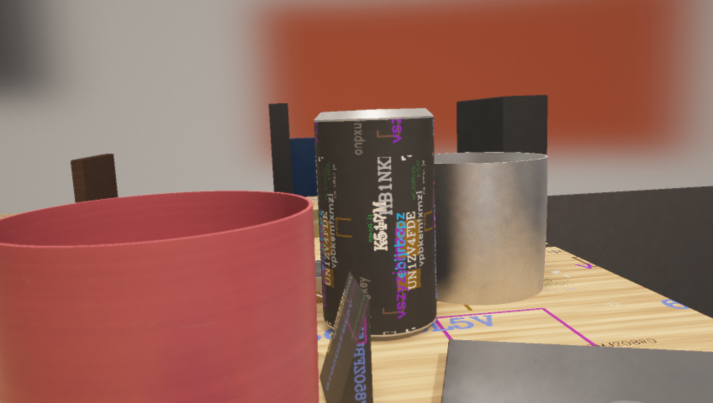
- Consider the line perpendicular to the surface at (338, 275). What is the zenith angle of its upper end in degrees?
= 90
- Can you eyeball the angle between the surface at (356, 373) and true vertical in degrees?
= 0
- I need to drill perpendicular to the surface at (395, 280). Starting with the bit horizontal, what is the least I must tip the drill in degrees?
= 0
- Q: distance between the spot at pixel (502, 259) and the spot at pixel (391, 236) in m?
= 0.093
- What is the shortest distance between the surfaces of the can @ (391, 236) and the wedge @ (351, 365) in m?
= 0.034
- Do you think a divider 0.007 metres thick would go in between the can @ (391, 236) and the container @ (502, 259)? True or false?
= true
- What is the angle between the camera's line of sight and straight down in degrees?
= 81
